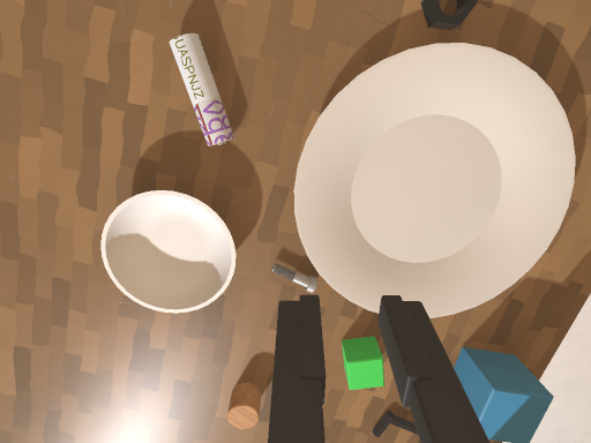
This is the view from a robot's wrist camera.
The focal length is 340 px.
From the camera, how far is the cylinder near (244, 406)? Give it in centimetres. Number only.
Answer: 27.7
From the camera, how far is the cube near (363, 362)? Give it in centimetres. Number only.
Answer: 26.2
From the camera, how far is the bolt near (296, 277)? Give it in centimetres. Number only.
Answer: 25.9
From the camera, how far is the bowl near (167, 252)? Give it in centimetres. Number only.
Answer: 25.6
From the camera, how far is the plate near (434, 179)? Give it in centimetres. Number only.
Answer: 24.4
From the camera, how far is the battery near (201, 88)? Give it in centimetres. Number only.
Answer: 20.8
